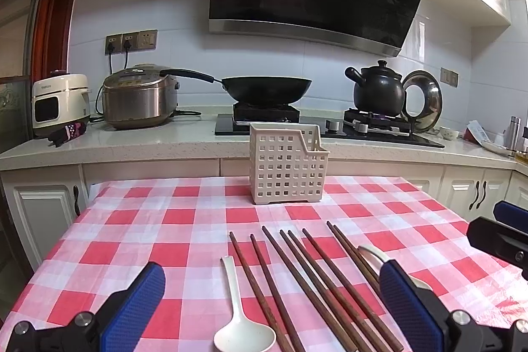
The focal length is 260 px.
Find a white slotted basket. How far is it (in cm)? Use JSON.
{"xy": [288, 158], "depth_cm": 47.9}
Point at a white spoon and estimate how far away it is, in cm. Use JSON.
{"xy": [244, 338], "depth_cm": 21.4}
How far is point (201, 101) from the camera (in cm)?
108.8
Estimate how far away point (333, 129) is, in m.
0.73
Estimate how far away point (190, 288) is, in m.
0.28
